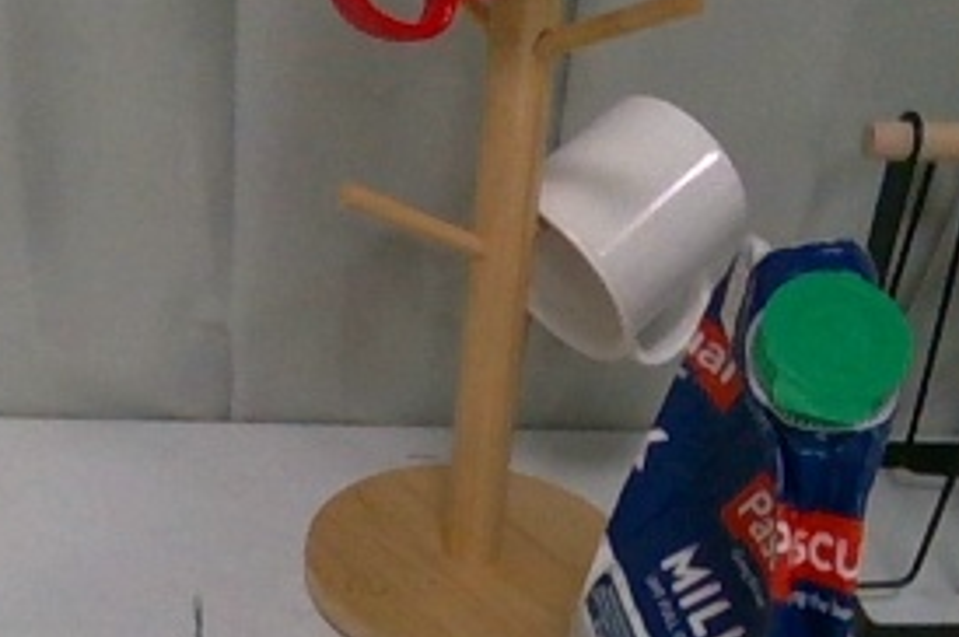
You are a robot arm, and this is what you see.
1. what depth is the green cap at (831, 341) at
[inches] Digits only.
11.0
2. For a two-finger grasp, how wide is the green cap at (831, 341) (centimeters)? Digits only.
3.0
